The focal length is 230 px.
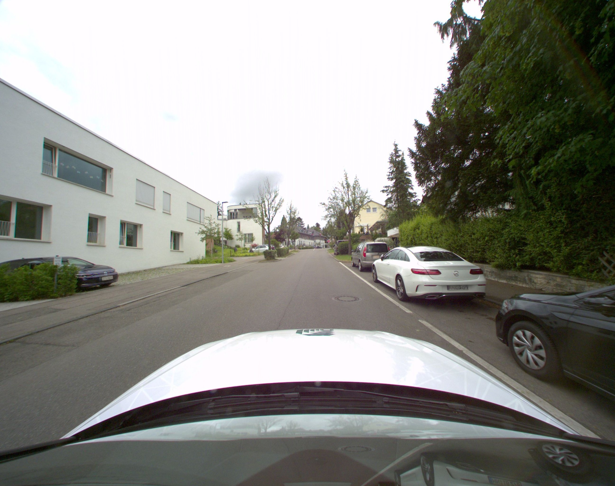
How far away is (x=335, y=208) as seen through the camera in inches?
955

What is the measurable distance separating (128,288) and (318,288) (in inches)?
308

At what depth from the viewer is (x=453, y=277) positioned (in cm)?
514

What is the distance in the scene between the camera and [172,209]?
71.9 feet

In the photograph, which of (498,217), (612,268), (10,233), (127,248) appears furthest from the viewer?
(127,248)

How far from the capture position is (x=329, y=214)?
80.8ft

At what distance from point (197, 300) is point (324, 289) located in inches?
155

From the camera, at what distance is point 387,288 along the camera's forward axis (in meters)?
7.59

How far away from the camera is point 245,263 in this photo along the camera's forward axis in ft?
68.4

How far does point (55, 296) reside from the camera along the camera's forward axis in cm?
792

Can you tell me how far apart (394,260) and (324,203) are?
1663 cm

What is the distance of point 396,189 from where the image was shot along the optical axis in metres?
21.7

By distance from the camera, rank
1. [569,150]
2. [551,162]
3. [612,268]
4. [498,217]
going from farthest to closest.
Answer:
[498,217] > [612,268] > [551,162] > [569,150]

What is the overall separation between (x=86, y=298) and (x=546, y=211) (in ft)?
46.1

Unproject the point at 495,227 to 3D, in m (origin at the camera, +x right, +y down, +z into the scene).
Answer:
(5.98, -0.46, 7.48)

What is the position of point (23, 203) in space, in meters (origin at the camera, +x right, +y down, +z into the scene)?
(-13.89, -1.81, 11.09)

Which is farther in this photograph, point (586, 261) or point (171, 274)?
point (171, 274)

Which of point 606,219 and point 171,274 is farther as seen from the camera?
point 171,274

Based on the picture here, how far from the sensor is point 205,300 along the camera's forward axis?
6943 millimetres

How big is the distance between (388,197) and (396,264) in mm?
17426

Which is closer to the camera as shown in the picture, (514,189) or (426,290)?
(426,290)

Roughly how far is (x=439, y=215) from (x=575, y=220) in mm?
5525

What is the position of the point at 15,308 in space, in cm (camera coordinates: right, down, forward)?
(-835, 186, 649)
